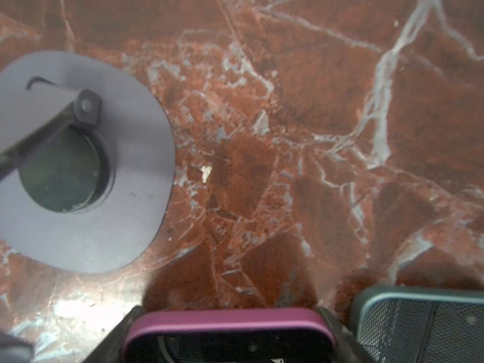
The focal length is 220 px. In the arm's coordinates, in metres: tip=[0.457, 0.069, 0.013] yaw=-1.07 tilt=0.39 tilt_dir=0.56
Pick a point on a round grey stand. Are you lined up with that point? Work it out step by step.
Round grey stand: at (91, 240)
Spot straight below the gripper: (223, 313)
Offset right in the image ≈ -0.057 m
Offset up in the image ≈ 0.032 m
Image right, in the arm's axes = (cos(yaw), sin(yaw)) = (cos(-1.07), sin(-1.07)) = (0.480, -0.877)
Image up, in the arm's axes = (-sin(yaw), cos(yaw)) = (0.877, 0.480)
Move = offset right * image right + offset up * image up = -0.057 * (0.480, -0.877) + 0.032 * (0.877, 0.480) = (0.001, 0.065) m
Target = tip + move = (0.457, 0.069) + (0.001, 0.065) = (0.458, 0.134) m
Length of the move = sqrt(0.001^2 + 0.065^2) = 0.065 m
Lined up (within 0.02 m)? 0.065 >= 0.02, so no
